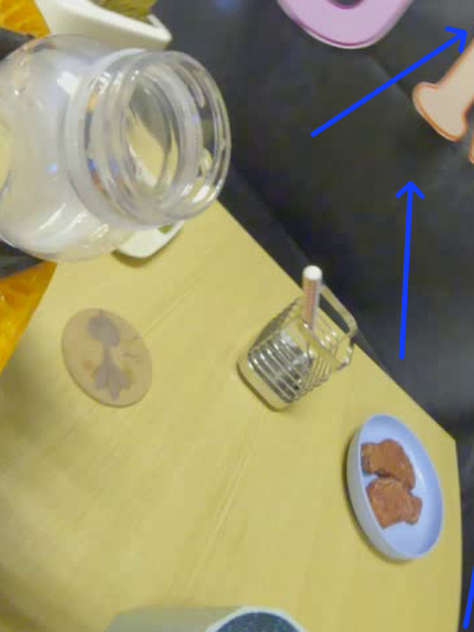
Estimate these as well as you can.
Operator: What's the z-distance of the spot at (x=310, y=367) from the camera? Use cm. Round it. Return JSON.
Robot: {"result_cm": 40}
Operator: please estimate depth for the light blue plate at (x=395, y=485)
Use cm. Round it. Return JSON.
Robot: {"result_cm": 50}
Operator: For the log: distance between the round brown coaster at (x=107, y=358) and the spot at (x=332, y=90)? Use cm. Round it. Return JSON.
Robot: {"result_cm": 54}
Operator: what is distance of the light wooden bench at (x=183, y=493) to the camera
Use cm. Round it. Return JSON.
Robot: {"result_cm": 31}
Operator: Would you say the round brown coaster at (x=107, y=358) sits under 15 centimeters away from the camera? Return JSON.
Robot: {"result": false}
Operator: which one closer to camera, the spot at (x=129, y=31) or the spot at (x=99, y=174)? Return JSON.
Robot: {"result": "spot at (x=99, y=174)"}
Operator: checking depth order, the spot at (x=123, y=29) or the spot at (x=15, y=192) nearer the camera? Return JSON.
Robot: {"result": "spot at (x=15, y=192)"}
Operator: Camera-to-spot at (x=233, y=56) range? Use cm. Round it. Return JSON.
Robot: {"result_cm": 62}
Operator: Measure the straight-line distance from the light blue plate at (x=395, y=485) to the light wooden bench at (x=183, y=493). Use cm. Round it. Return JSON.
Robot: {"result_cm": 34}
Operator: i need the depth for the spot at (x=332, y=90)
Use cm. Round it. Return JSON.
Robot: {"result_cm": 59}
